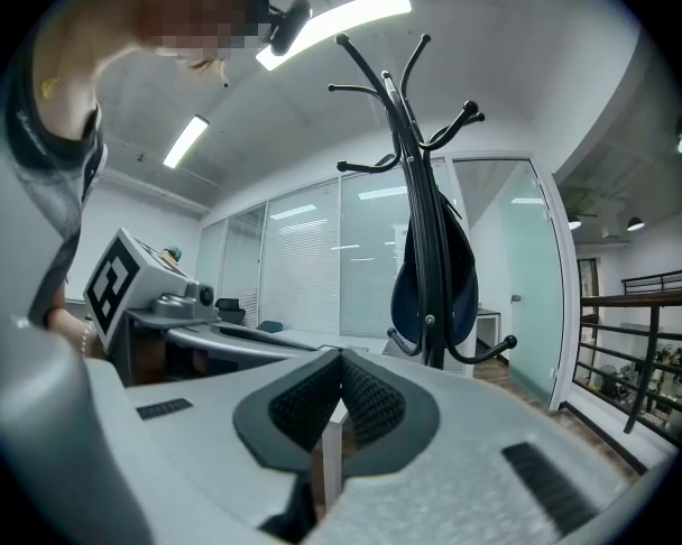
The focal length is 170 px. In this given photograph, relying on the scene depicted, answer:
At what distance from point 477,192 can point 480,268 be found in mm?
1038

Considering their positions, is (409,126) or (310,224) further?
(310,224)

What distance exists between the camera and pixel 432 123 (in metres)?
1.330

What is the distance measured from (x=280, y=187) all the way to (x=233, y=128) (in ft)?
4.962

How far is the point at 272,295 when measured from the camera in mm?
1918

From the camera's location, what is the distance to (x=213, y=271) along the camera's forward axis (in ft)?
8.659

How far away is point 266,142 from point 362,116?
1.742m

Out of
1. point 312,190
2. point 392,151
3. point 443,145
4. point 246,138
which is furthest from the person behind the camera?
point 246,138

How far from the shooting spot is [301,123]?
2072 mm

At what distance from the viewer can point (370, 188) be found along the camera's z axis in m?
1.556

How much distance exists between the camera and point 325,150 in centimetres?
186.0

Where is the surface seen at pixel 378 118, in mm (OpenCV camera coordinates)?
(440, -1784, 1508)

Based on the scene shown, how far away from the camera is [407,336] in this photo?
0.264 metres

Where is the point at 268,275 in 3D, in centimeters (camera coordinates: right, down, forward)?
(-89.2, 3.8, 198.9)

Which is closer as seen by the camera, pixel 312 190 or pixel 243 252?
pixel 312 190

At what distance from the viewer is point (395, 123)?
0.244 meters

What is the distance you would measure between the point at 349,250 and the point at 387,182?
0.774 m

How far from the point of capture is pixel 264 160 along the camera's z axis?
2386 mm

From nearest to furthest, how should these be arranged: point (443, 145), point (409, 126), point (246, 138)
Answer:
point (443, 145)
point (409, 126)
point (246, 138)

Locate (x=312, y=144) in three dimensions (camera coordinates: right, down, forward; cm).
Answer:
(-39.9, -178.5, 198.1)

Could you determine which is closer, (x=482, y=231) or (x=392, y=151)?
(x=392, y=151)

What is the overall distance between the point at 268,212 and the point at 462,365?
273.3 centimetres

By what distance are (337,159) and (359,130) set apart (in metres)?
0.504
